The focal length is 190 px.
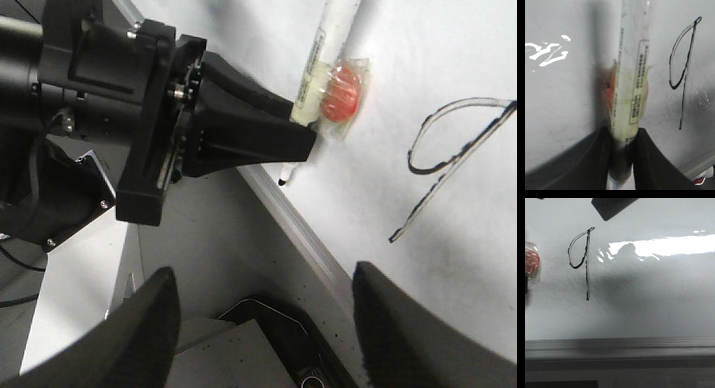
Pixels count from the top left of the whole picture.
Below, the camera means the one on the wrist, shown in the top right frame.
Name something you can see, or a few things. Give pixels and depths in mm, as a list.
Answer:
- marker (633, 71): 92 mm

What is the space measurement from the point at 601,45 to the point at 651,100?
0.061 m

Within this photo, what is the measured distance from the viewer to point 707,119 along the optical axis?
0.208 metres

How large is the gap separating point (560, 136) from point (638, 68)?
0.189 ft

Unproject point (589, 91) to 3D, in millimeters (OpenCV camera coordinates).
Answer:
(-18, -2, 112)

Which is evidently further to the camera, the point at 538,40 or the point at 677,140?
the point at 677,140

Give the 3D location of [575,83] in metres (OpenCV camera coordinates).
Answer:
(-0.024, -0.006, 0.106)

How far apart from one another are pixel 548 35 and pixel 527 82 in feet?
0.080

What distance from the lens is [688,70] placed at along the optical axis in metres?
0.164

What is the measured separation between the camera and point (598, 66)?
111mm

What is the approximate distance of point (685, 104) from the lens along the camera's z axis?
0.576 feet

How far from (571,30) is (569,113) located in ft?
0.145

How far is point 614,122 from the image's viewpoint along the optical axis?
0.105 metres

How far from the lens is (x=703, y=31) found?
160 millimetres

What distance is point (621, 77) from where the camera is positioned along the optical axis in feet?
0.309

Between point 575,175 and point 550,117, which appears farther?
point 550,117

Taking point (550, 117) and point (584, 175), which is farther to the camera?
point (550, 117)

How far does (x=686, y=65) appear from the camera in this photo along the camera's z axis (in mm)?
160
